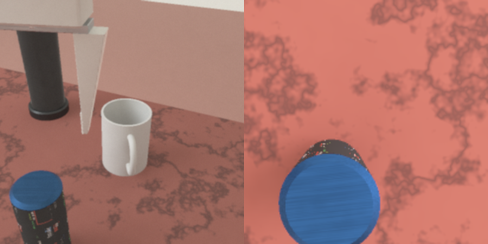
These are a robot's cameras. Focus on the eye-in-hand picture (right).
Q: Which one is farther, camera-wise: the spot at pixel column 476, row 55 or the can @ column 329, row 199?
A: the spot at pixel column 476, row 55
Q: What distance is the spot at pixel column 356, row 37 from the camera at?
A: 34.8 cm
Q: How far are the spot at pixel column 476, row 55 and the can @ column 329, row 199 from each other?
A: 19.9 cm
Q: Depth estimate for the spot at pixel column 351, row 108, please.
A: 34.9 cm
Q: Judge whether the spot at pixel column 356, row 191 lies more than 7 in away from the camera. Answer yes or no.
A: yes
